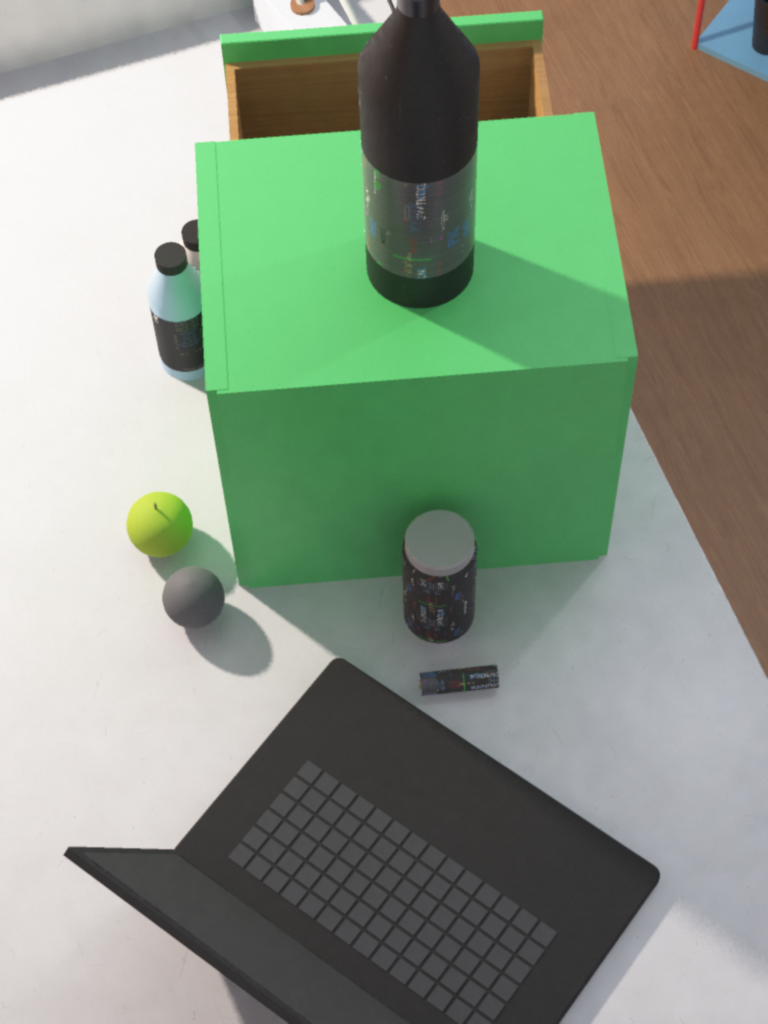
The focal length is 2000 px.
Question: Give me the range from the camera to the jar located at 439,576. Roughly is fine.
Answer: 1.7 meters

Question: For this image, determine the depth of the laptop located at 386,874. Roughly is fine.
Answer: 1.7 meters

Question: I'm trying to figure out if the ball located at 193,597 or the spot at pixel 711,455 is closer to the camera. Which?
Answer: the ball located at 193,597

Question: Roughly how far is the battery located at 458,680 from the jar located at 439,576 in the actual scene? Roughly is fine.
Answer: 0.1 meters

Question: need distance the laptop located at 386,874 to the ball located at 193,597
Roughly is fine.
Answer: 0.3 meters

